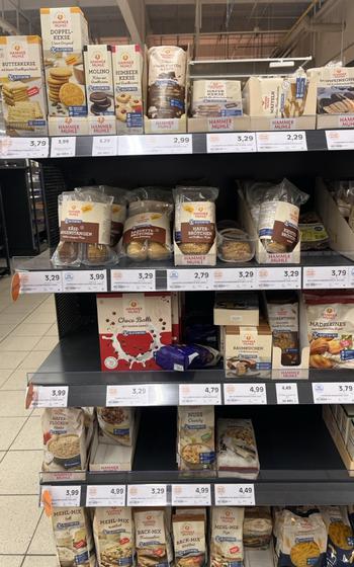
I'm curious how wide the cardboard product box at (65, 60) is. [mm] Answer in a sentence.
Edge to edge, the cardboard product box at (65, 60) spans 78 millimetres.
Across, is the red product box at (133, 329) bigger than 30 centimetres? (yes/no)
No.
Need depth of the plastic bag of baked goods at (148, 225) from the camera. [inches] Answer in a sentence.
The z-distance from the camera to the plastic bag of baked goods at (148, 225) is 54 inches.
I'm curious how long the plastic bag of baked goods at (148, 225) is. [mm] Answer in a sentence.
The actual length of the plastic bag of baked goods at (148, 225) is close to 165 millimetres.
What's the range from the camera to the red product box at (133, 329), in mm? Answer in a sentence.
Looking through the camera, the red product box at (133, 329) is about 1391 millimetres away.
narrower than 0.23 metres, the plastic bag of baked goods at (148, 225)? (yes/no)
Yes.
